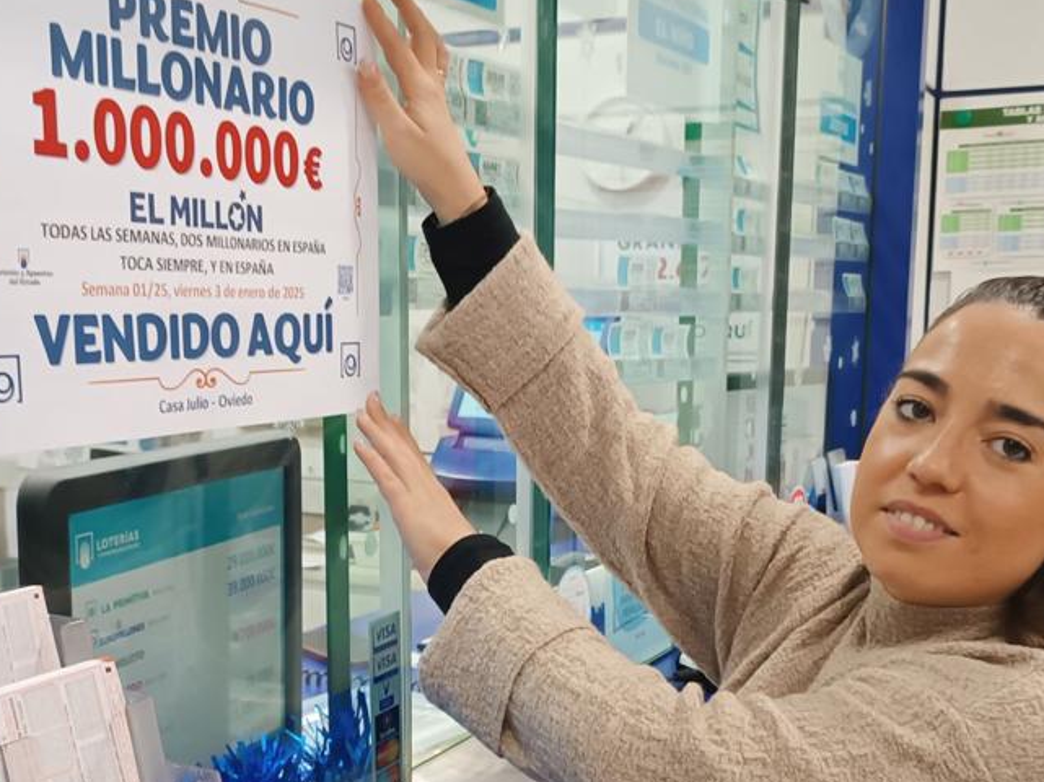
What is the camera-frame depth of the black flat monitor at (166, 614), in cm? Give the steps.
Edge pixels: (177, 445), (177, 763)
Physical size across the view ~ 30.1 cm
Apparent size = 763 - 445 = 318 px
Focal length ~ 1340 px
Depth = focal length * physical size / apparent size = 1340 * 30.1 / 318 = 126.8 cm
